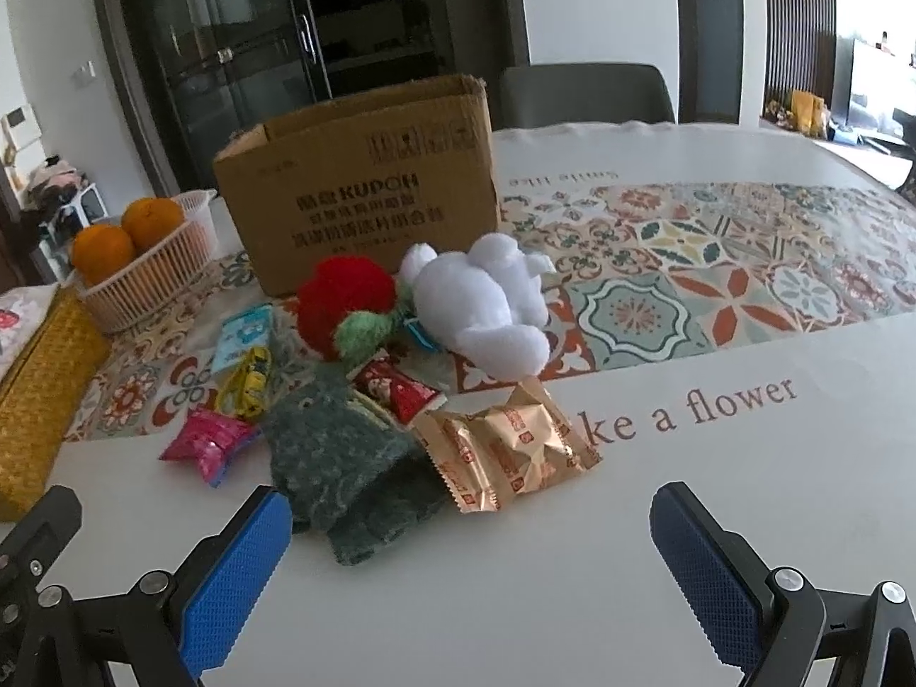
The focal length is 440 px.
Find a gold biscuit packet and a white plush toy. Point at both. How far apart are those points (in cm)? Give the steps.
Gold biscuit packet: at (516, 447), depth: about 21.3 cm
White plush toy: at (481, 304), depth: about 26.8 cm
Difference across the image: about 8.0 cm
Depth difference = 26.8 - 21.3 = 5.5 cm
Straight-line distance = sqrt(difference across the image^2 + depth difference^2) = sqrt(8.0^2 + 5.5^2) = 9.7 cm
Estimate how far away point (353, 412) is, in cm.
24.3
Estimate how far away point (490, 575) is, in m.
0.196
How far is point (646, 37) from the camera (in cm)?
117.4
